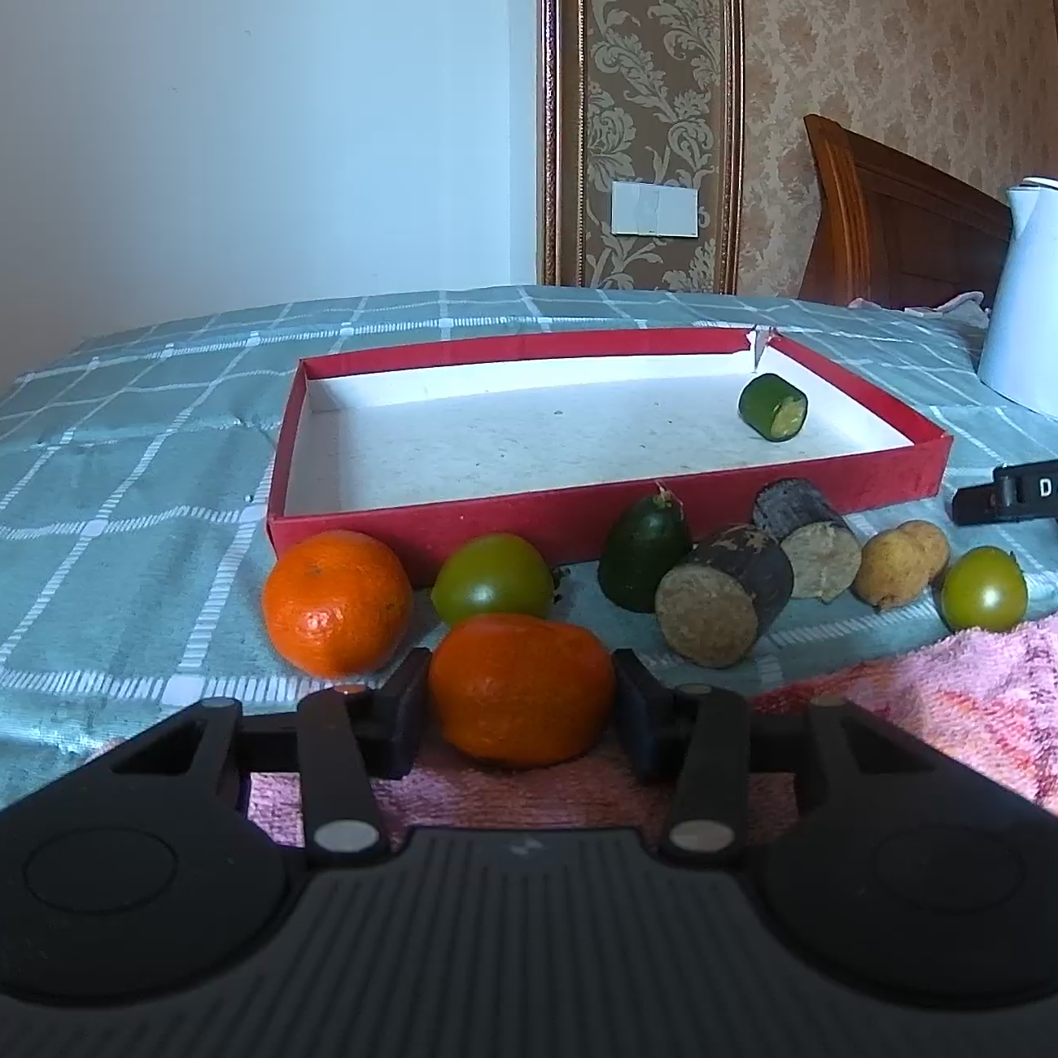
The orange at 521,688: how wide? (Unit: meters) My estimate is 0.041 m.
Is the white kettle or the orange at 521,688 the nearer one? Closer: the orange
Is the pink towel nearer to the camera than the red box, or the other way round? Closer: the pink towel
